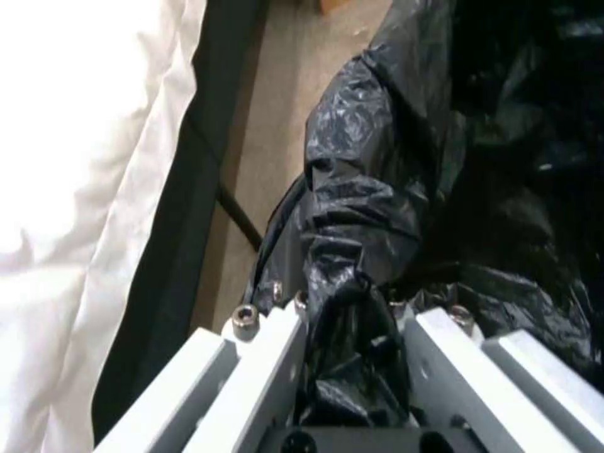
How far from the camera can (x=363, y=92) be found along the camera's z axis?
129 millimetres

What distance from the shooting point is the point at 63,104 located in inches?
8.56

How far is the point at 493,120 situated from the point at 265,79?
840 mm

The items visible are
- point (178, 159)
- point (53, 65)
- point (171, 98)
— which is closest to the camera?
point (53, 65)

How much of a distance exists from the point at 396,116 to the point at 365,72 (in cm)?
1.9

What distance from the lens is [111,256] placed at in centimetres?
24.8

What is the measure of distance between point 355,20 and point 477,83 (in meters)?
0.821

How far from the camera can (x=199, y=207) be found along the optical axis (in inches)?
17.33

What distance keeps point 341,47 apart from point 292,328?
2.865 ft

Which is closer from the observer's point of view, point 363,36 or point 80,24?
point 80,24

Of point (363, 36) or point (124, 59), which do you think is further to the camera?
point (363, 36)

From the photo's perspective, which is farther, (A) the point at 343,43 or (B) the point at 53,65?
(A) the point at 343,43

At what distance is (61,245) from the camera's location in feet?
0.689

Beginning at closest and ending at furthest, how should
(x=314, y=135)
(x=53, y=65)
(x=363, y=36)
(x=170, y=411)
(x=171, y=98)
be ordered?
(x=170, y=411) < (x=314, y=135) < (x=53, y=65) < (x=171, y=98) < (x=363, y=36)

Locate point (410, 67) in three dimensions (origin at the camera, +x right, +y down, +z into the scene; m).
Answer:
(0.046, -0.049, 0.129)

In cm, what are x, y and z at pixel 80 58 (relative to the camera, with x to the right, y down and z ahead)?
(-16.7, -9.4, 23.0)

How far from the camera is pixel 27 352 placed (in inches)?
7.19

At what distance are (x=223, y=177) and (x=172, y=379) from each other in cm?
77.0

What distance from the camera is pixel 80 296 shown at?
0.720 ft

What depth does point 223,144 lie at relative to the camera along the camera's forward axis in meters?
0.528

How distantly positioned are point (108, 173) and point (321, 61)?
0.725m

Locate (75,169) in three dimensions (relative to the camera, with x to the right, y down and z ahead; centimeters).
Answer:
(-16.5, -3.0, 22.2)

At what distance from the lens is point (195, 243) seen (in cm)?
42.3
